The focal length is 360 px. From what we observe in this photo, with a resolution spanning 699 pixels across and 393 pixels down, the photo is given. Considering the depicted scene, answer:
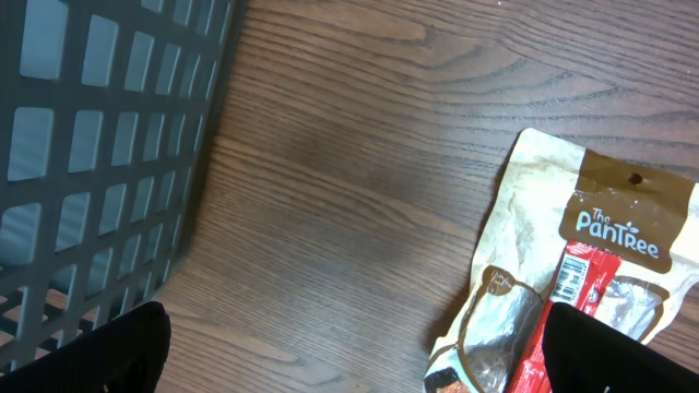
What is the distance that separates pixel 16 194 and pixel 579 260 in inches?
11.16

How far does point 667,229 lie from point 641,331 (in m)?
0.075

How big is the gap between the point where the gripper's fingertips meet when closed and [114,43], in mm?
136

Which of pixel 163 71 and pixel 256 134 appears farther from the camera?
pixel 256 134

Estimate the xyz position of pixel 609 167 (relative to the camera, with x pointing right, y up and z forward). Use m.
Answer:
(0.174, 0.020, 0.235)

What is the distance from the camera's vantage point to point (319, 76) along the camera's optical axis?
0.870ft

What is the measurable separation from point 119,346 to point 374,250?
0.713 feet

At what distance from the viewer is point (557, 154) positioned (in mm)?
241

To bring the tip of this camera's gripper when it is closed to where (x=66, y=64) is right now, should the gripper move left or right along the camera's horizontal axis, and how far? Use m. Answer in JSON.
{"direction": "left", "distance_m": 0.095}

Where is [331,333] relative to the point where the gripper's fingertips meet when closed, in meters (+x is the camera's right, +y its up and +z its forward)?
(-0.015, -0.081, 0.204)

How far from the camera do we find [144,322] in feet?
0.274

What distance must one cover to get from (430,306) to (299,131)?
172 mm

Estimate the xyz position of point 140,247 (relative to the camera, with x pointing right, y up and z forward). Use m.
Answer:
(-0.125, -0.030, 0.210)

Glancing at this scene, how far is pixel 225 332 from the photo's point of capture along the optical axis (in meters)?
0.318

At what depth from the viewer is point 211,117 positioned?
27.3 centimetres

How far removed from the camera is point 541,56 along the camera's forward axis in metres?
0.237

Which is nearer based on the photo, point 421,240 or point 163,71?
point 163,71

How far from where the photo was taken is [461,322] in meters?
0.260

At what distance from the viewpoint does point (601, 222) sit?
8.93 inches

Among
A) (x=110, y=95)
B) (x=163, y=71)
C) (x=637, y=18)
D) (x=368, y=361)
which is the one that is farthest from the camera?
(x=368, y=361)

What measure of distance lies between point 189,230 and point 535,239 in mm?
266

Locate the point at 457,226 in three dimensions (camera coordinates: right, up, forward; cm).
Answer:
(8.0, -2.2, 26.6)

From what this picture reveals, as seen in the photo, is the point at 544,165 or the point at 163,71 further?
the point at 544,165

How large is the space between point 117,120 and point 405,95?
180 millimetres

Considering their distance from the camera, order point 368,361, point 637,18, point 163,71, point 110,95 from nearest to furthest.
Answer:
point 110,95
point 163,71
point 637,18
point 368,361

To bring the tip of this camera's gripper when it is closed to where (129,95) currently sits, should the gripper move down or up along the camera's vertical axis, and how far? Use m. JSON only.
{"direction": "up", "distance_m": 0.078}

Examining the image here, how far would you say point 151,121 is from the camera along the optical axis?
0.178 metres
